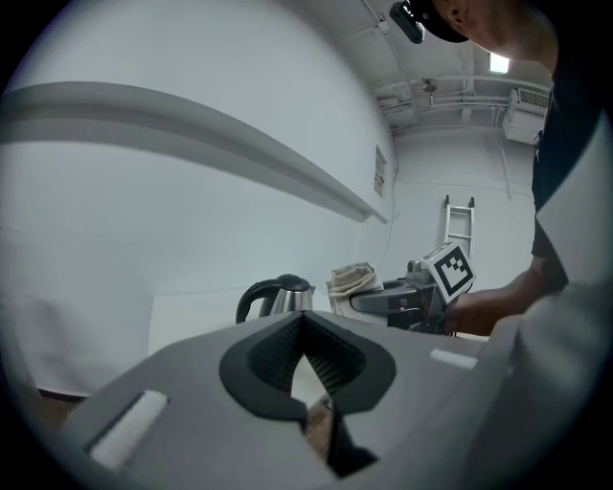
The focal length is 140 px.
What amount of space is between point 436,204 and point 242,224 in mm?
2242

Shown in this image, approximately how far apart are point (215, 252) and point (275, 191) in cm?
41.6

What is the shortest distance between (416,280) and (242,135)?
72.1 cm

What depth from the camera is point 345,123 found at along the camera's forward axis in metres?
0.826

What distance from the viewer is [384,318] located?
0.639 ft

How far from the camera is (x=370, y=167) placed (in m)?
1.181

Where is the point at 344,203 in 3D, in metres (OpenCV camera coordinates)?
(0.332, -0.347, 1.206)

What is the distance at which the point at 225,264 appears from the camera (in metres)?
0.612

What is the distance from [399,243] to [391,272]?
1.352 ft

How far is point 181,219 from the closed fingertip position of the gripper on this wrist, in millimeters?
613

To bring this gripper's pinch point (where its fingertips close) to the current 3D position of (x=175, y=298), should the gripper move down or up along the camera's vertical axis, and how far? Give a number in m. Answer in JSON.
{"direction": "down", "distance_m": 0.170}

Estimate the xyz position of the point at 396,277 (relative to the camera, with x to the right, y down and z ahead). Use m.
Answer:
(1.232, 0.465, 1.766)

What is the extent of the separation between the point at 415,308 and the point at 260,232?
68.6 centimetres

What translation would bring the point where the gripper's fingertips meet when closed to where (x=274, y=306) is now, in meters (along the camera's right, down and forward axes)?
(-0.081, 0.093, 0.203)

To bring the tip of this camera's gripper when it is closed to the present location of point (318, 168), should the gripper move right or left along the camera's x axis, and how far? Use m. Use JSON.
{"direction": "right", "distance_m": 0.060}

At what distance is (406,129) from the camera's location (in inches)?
62.12

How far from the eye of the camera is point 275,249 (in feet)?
2.613

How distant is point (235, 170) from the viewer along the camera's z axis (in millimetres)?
561

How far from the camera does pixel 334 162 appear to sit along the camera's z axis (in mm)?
796

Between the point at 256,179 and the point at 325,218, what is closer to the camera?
the point at 256,179

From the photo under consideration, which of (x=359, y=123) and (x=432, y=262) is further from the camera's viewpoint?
(x=359, y=123)

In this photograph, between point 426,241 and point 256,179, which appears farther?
point 426,241

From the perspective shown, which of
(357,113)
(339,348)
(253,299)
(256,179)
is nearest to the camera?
(339,348)

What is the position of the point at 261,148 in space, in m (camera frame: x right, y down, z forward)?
(-0.209, -0.440, 0.586)

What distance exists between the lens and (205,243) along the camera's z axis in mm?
536

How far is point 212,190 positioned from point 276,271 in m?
0.536

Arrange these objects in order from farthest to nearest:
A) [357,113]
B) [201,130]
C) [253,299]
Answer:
[357,113] → [201,130] → [253,299]
